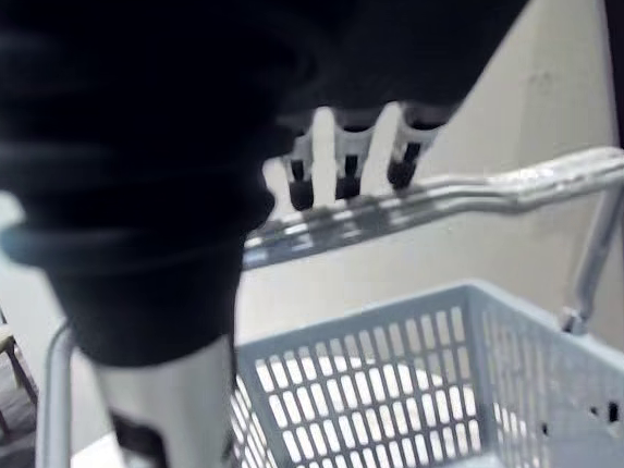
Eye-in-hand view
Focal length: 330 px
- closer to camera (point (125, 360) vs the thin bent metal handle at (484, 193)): point (125, 360)
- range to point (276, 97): 61 mm
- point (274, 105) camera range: 61 mm
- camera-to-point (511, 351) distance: 231 mm
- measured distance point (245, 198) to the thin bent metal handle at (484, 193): 103 mm
